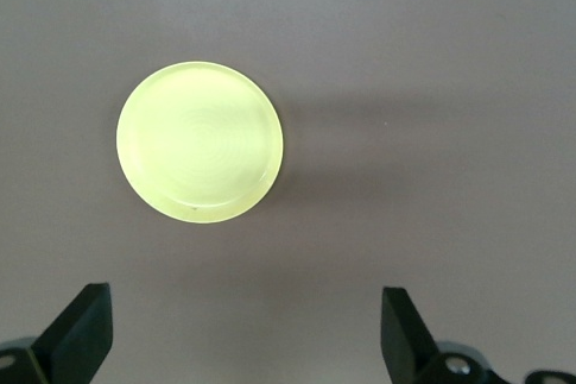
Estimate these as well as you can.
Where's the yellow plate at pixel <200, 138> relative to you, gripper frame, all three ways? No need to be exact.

Along the gripper's own axes, the yellow plate at pixel <200, 138> is offset from the fingertips by 8 cm left, 1 cm up and 37 cm forward.

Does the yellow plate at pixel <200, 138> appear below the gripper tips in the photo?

No.

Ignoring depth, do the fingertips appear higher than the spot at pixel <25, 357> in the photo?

Yes.

